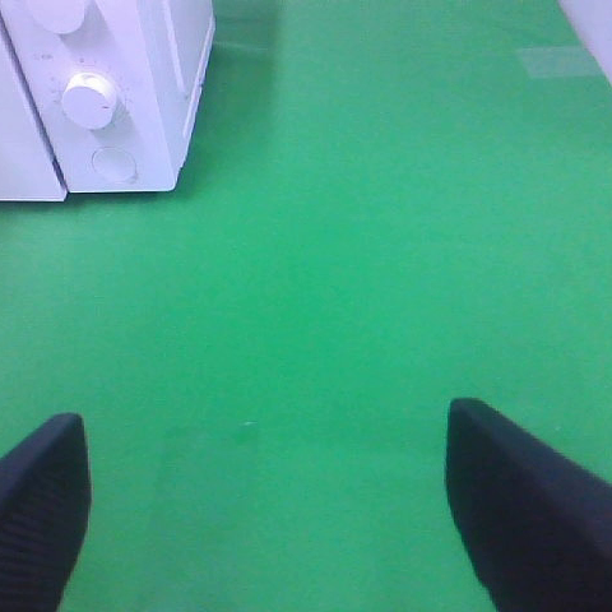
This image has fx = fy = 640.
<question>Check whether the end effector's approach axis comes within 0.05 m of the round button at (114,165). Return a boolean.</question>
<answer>false</answer>
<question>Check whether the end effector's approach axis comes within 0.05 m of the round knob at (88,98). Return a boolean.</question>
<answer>false</answer>
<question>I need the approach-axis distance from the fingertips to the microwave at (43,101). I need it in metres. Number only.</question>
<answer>0.388</answer>
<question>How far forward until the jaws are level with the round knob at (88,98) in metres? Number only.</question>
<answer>0.367</answer>
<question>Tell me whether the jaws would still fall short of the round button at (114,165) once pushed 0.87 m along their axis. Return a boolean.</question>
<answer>false</answer>
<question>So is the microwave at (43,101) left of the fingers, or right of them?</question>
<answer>left</answer>
